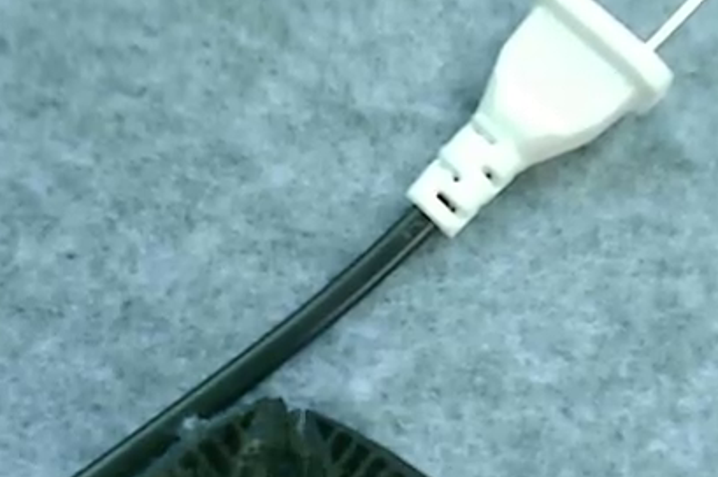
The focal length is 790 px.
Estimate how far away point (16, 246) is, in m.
0.128
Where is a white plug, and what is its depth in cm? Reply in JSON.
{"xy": [571, 74], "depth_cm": 11.8}
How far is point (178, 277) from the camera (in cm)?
12.9
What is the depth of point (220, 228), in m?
0.130
